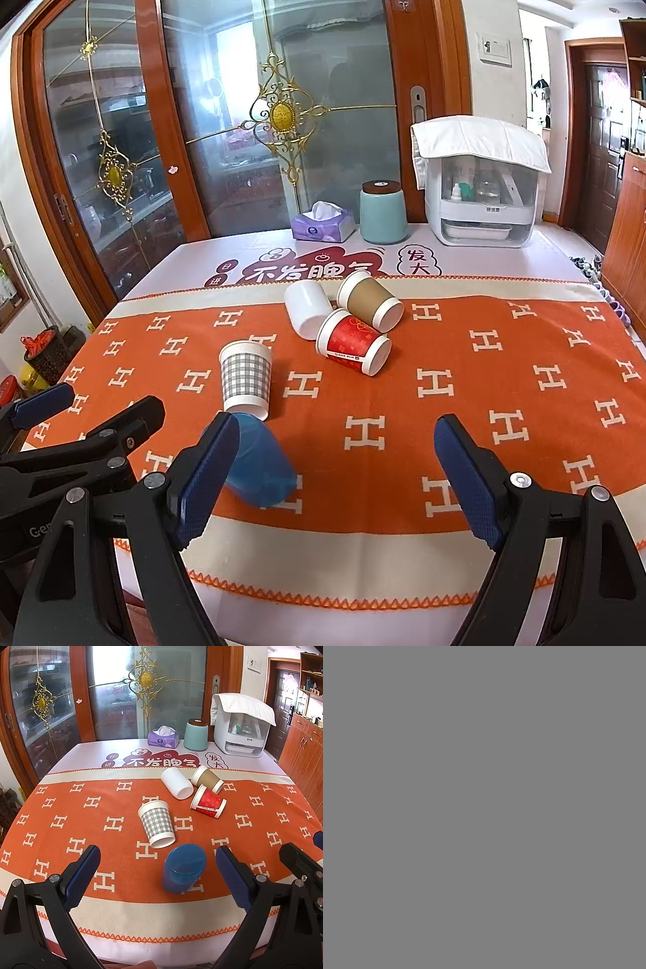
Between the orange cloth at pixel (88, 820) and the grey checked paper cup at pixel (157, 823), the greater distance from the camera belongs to the orange cloth.
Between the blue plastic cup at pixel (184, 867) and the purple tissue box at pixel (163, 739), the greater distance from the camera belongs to the purple tissue box.
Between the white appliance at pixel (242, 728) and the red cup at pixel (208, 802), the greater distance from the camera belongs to the white appliance.
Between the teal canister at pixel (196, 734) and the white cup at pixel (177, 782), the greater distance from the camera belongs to the teal canister.
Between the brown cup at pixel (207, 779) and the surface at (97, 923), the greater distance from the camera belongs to the brown cup at pixel (207, 779).
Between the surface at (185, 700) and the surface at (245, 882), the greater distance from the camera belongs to the surface at (185, 700).
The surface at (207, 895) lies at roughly 12 inches from the camera.
